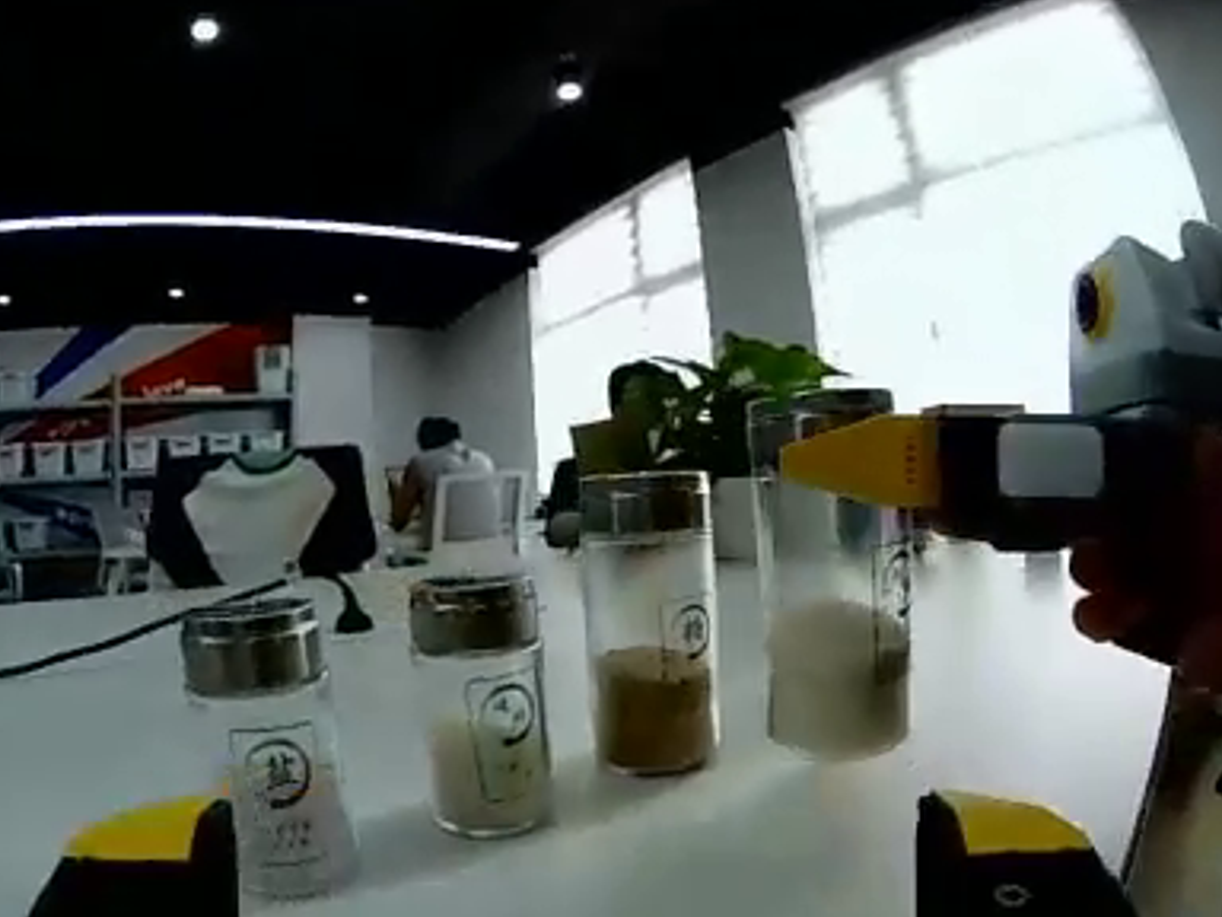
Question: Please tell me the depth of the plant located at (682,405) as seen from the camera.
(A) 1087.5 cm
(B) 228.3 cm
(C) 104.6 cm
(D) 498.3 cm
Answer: (C) 104.6 cm

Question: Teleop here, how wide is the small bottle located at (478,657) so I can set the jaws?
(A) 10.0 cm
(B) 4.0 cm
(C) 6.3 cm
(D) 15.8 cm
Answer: (B) 4.0 cm

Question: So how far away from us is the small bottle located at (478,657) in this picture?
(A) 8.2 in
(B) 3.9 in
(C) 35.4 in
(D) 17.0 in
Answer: (A) 8.2 in

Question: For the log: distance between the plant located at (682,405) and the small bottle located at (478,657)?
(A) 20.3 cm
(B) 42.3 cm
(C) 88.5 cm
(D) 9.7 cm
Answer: (C) 88.5 cm

